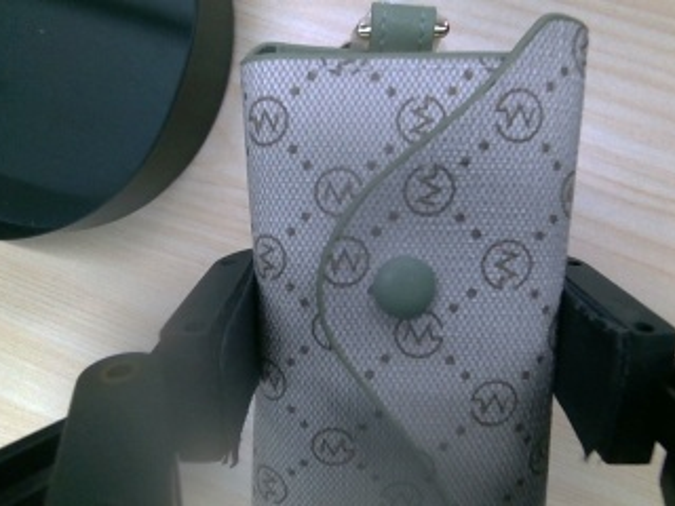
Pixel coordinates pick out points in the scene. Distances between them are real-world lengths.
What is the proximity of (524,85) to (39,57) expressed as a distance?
6.99 inches

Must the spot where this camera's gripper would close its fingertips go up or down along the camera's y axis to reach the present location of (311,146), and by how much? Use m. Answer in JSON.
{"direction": "up", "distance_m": 0.023}

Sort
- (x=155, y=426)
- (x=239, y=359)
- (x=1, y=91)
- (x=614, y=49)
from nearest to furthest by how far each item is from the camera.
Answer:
(x=155, y=426)
(x=239, y=359)
(x=614, y=49)
(x=1, y=91)

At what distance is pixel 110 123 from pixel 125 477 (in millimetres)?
154

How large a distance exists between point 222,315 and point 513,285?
0.047m

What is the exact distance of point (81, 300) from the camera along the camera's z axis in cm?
18.4

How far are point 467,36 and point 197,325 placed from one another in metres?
0.134

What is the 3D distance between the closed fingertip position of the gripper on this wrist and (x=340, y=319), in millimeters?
37

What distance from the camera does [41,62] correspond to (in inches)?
6.71

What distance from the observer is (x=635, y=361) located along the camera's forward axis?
65 millimetres

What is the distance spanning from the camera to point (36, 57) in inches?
6.71

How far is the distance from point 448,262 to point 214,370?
0.130 feet

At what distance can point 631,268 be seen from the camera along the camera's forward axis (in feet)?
0.511

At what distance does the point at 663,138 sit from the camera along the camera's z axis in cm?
14.9

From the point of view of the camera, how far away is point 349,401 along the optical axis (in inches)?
3.14

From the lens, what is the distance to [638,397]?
6.6cm

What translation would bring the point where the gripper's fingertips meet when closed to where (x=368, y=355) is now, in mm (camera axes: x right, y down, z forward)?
(-8, 11, -35)

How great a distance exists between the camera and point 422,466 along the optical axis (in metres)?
0.080

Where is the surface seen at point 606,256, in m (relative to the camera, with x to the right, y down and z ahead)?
(0.094, 0.001, 0.156)

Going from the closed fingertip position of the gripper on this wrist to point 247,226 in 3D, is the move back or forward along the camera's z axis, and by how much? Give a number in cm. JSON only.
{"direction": "forward", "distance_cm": 6.0}

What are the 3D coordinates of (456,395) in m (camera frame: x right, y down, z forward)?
(0.020, 0.024, 0.077)

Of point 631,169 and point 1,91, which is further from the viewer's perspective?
point 1,91

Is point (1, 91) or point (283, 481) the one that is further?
point (1, 91)

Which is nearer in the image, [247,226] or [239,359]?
[239,359]

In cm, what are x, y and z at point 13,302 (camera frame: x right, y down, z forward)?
(-13.0, 2.0, 18.8)

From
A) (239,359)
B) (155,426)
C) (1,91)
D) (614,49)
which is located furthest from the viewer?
(1,91)
